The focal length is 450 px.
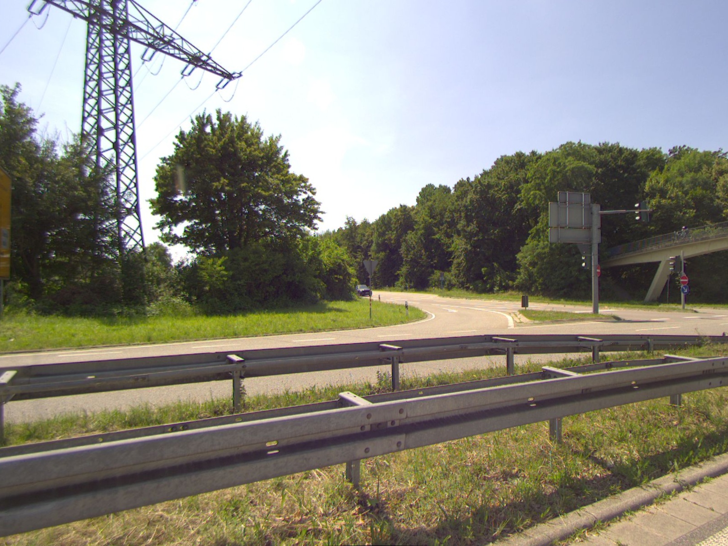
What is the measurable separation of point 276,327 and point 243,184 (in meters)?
11.1

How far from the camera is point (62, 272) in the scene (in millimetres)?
22297

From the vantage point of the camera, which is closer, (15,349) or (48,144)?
(15,349)

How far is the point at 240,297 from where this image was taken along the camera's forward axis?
22.6m

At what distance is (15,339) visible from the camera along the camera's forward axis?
1243 cm

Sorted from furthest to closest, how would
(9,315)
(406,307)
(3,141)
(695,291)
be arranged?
(695,291) → (406,307) → (3,141) → (9,315)

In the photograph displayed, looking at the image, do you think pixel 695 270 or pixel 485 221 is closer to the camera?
pixel 695 270

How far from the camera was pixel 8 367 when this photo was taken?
883 centimetres

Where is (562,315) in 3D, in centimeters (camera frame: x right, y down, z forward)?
(942, 196, 2096)

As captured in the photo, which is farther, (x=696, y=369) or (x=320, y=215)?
(x=320, y=215)

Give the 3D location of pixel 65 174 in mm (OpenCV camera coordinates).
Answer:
(-14143, -4492, 21799)

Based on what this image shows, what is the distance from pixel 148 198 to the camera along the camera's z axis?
92.5 feet

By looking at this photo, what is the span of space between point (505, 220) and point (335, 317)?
61.1 meters

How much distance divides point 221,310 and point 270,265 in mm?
4091

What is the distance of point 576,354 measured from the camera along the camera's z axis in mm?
8602

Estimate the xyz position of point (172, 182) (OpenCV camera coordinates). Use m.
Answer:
(-10.56, -4.80, 25.17)

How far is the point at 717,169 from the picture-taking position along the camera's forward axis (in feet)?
175

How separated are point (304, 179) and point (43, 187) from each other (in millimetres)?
14164

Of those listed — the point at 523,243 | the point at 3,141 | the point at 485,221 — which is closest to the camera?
the point at 3,141

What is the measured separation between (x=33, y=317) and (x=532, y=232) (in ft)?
174

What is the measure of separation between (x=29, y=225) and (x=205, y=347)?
14680 mm

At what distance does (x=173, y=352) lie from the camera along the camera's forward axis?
1053 cm

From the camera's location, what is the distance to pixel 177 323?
54.9ft
